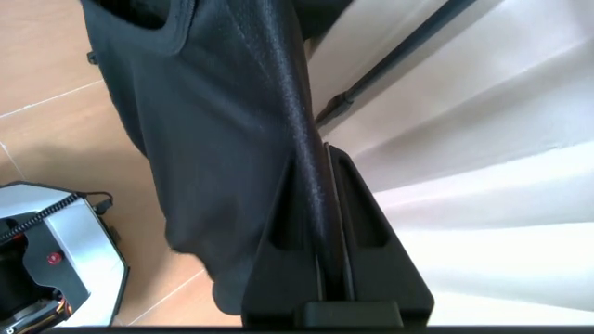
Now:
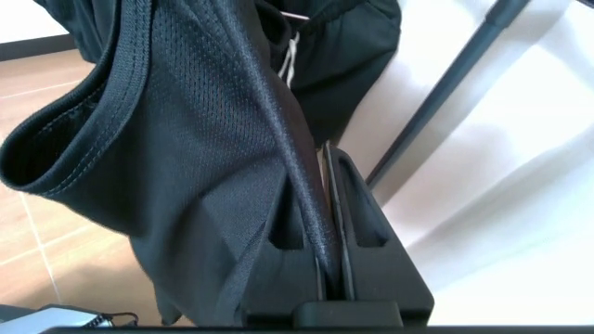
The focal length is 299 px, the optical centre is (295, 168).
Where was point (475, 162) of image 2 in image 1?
[452, 78]
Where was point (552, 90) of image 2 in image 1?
[547, 16]
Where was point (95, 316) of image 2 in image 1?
[68, 195]
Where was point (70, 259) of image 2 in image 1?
[24, 136]
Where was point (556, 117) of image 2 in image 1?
[539, 45]
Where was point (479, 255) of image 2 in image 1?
[432, 162]
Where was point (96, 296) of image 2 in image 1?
[63, 174]
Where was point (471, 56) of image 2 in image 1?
out of view
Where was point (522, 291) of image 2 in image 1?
[458, 193]
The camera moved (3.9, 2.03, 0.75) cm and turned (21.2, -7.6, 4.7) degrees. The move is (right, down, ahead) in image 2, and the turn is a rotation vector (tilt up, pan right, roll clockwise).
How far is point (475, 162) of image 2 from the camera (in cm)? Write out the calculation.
In image 1: (452, 78)
Lens distortion: small
Corrected for the turn = (452, 78) rotated by (-21.2, 7.6, -4.7) degrees = (493, 174)
Shift in x = 493 - 475 = 18 px
Pixels from centre = 493 - 295 = 198 px
Depth = (focal length · move right - pixels from centre · move ahead) / shift = (299 · 3.9 - 198 · 0.75) / 18 = (1166.1 - 148.5) / 18 = 1017.6 / 18 = 56.5 cm
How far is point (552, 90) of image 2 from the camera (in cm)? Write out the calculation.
In image 1: (547, 16)
Lens distortion: small
Corrected for the turn = (547, 16) rotated by (-21.2, 7.6, -4.7) degrees = (575, 107)
Shift in x = 575 - 552 = 23 px
Pixels from centre = 575 - 295 = 280 px
Depth = (focal length · move right - pixels from centre · move ahead) / shift = (299 · 3.9 - 280 · 0.75) / 23 = (1166.1 - 210) / 23 = 956.1 / 23 = 41.6 cm
